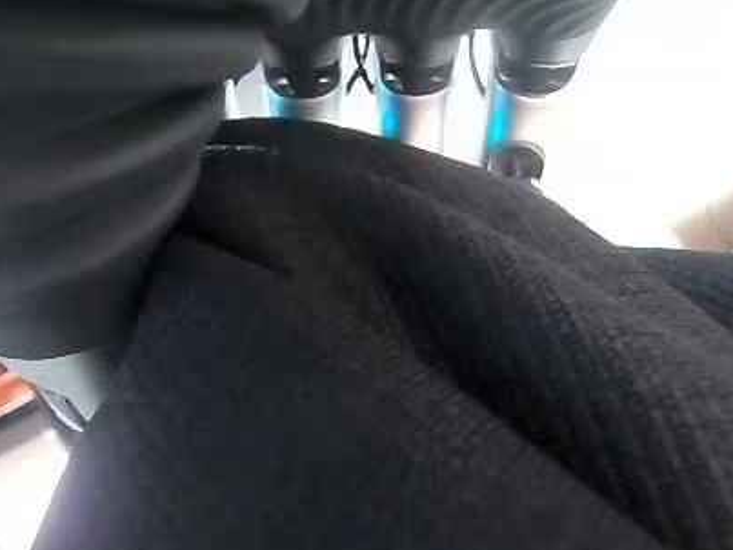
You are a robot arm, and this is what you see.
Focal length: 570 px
I want to know how far pixel 615,428 is from the camera.
=> 0.062 m
What's the z-distance of pixel 179,383 from the camera?
=> 0.063 m
I'd like to know the distance between pixel 499,456 and pixel 322,412.
=> 0.020 m
Guess how far pixel 471,254 is from the lens.
=> 0.071 m
Estimate how far from the lens pixel 111,297 is.
=> 0.072 m
